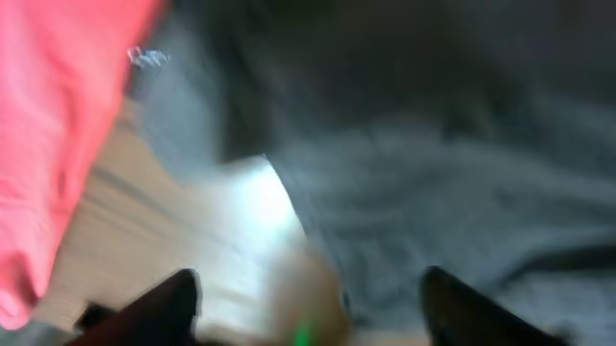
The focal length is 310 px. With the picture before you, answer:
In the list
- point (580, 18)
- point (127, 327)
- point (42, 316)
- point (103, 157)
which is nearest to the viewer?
point (127, 327)

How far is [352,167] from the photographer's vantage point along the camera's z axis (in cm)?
17.5

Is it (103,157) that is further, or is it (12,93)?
(103,157)

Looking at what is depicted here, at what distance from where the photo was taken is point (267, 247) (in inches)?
8.42

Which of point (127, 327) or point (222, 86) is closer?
point (127, 327)

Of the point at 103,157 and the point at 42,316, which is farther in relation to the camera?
the point at 42,316

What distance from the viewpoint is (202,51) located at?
0.15m

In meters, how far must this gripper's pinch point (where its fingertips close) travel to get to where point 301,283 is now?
0.14

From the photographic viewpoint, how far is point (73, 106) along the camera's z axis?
15.6 cm

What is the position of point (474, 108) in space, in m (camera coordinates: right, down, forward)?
(0.080, -0.032, 0.151)

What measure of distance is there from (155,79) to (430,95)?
133 mm

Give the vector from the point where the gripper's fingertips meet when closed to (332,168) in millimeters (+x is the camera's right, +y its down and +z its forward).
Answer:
(13, -37, 81)

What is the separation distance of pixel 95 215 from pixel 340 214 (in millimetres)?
167

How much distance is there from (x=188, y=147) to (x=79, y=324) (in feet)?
0.74

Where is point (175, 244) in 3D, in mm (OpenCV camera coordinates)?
(-96, 50, 220)

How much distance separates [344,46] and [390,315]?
7.90 inches

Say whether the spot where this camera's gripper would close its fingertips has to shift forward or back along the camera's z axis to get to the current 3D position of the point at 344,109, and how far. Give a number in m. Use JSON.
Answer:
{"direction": "forward", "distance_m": 0.062}

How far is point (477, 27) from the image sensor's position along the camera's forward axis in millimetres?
133

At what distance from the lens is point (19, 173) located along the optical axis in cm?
18.2

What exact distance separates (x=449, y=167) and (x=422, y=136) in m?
0.03

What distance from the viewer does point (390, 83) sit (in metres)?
0.15

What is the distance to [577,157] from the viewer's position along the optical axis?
0.16 metres

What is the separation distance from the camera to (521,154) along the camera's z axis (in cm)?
16.2

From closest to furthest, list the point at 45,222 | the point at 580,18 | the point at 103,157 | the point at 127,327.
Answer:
the point at 127,327 → the point at 580,18 → the point at 103,157 → the point at 45,222

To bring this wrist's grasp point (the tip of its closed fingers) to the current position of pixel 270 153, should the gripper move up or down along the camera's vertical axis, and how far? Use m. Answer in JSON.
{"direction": "up", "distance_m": 0.045}

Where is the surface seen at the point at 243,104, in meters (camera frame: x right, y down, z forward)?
(-0.034, -0.036, 0.161)

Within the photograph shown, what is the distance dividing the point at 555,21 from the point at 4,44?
0.763ft
